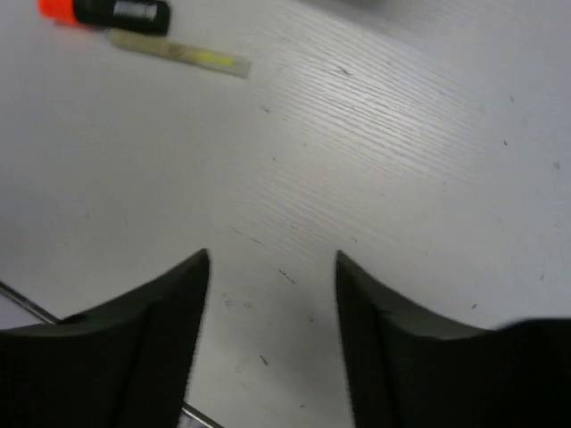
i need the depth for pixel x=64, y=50 28.5 cm
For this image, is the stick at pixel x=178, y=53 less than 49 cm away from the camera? yes
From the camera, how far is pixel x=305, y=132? 25.3 cm
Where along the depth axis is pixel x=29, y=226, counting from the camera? 31.0 cm
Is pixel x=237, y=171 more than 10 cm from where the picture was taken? yes
